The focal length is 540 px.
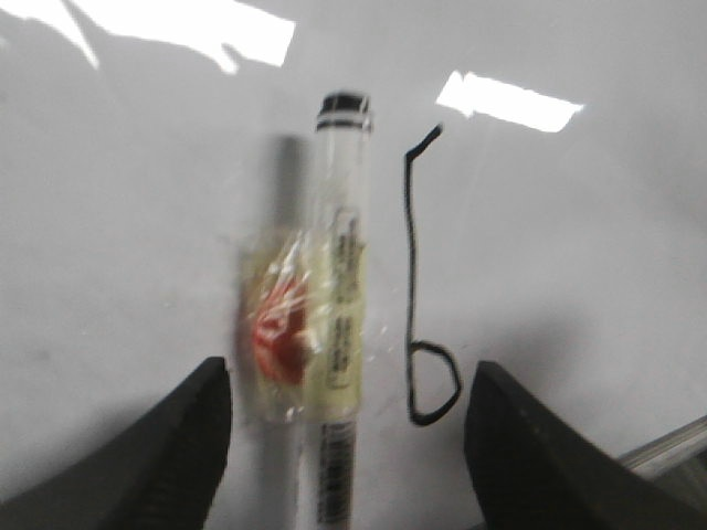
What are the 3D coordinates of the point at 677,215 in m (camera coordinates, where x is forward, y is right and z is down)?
(0.313, 0.184, -0.015)

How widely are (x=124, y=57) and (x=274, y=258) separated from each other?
0.190 ft

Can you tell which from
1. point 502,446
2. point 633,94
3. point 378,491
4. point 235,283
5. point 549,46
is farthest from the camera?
point 633,94

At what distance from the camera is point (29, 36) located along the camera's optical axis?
10.9 centimetres

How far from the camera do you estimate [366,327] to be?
0.164 meters

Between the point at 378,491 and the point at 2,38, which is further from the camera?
the point at 378,491

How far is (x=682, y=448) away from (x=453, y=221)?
0.248 m

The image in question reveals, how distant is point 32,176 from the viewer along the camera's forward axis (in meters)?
0.109

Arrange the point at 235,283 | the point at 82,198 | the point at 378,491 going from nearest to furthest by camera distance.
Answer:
the point at 82,198 → the point at 235,283 → the point at 378,491

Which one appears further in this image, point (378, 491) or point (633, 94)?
point (633, 94)

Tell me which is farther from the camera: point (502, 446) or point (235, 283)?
point (235, 283)

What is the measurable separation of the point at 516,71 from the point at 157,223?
0.522 ft

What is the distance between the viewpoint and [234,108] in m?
0.137

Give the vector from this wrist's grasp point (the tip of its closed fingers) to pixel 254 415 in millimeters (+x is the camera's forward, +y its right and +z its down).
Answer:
(24, -25, 11)

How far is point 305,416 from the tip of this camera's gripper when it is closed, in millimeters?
29

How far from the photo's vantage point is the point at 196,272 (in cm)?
12.9

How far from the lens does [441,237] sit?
187 mm

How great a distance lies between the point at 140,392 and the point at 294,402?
3.9cm

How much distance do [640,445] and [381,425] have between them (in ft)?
0.651

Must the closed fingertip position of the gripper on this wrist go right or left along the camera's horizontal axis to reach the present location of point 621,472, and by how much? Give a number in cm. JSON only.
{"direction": "right", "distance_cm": 3.7}

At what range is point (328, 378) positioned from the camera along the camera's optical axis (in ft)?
0.445

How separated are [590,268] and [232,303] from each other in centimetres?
18.5

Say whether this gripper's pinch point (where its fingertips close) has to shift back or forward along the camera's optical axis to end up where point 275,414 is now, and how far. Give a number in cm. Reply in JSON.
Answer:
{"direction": "forward", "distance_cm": 2.7}

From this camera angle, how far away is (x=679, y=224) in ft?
1.029

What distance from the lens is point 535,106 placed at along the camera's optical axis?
228 millimetres

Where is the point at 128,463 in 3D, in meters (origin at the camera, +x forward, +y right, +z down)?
(0.074, -0.031, 0.030)

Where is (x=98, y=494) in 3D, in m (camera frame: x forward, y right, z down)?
(0.067, -0.031, 0.031)
